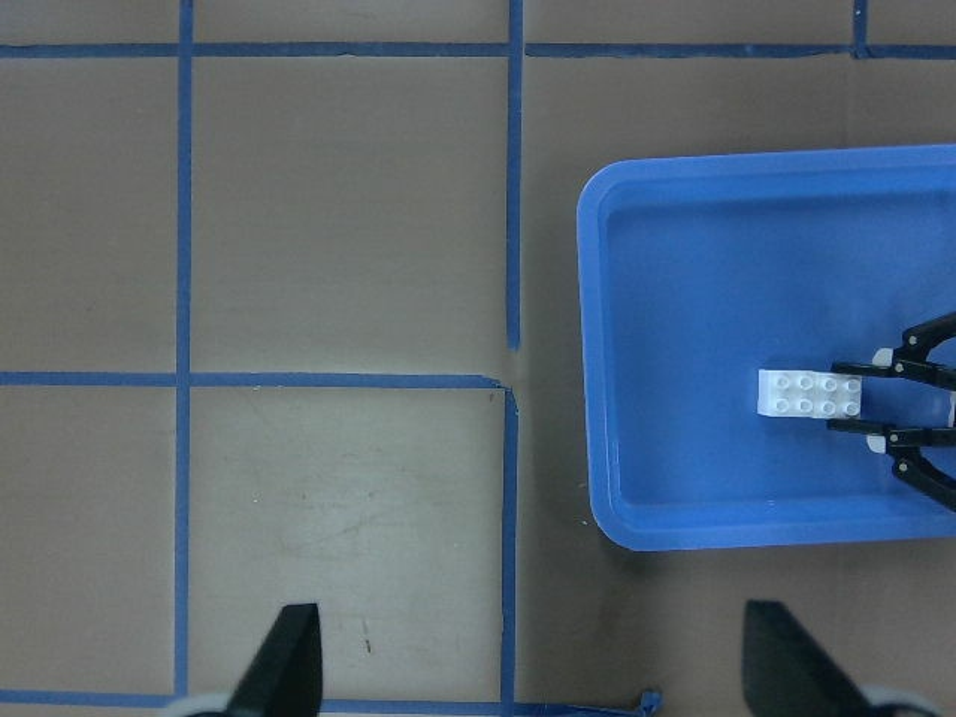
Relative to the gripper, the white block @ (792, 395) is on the right.
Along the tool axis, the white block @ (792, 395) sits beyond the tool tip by 32.3 cm.
